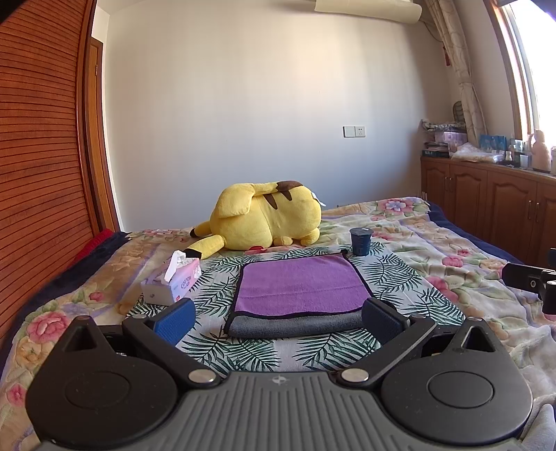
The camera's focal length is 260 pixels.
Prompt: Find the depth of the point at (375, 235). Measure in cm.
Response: 84.4 cm

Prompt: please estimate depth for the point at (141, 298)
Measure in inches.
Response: 20.7 in

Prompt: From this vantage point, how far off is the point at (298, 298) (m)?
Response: 0.497 m

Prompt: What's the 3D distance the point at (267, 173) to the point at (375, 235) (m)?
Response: 1.093 m

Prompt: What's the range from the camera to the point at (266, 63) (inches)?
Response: 58.4 in

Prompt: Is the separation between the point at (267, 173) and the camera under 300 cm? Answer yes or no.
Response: yes

